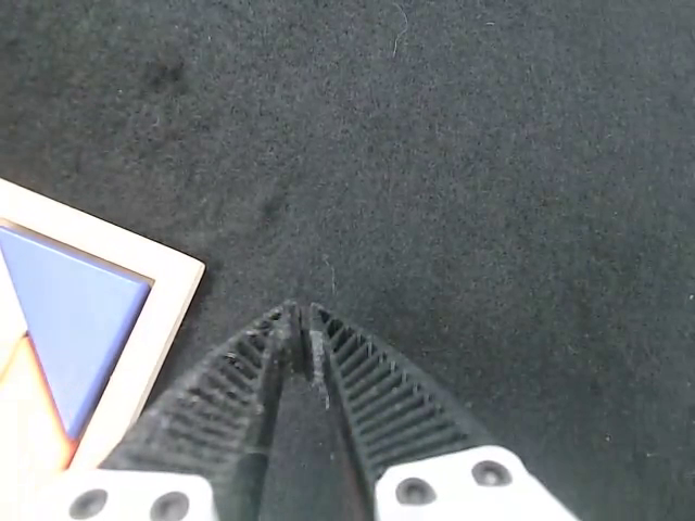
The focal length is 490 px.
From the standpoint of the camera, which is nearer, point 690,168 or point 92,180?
point 92,180

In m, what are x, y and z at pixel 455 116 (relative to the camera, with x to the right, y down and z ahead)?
(0.042, -0.050, 0.182)

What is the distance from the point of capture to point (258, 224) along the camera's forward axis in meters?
0.17

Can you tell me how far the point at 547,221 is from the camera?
0.18 metres

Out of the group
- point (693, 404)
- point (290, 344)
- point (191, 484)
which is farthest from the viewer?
point (693, 404)

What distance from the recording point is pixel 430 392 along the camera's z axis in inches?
3.78

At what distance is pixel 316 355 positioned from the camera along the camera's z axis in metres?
0.12

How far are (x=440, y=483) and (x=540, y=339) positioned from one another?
0.365 ft

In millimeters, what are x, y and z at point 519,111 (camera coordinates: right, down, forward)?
(67, -53, 185)

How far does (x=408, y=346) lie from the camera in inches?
6.53

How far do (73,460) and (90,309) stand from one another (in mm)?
43

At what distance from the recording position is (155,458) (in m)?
0.08

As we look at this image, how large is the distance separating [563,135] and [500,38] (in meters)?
0.04

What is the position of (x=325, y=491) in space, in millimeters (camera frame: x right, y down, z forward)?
(-5, 75, 156)

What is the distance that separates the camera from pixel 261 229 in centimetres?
16.5

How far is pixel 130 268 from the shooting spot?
0.509 ft

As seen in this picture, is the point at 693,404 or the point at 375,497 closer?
the point at 375,497

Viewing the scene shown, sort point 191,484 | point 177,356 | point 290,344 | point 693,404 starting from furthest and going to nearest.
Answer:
point 693,404
point 177,356
point 290,344
point 191,484

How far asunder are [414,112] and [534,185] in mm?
52

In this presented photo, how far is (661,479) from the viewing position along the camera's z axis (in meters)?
0.17

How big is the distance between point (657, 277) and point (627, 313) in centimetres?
1.9
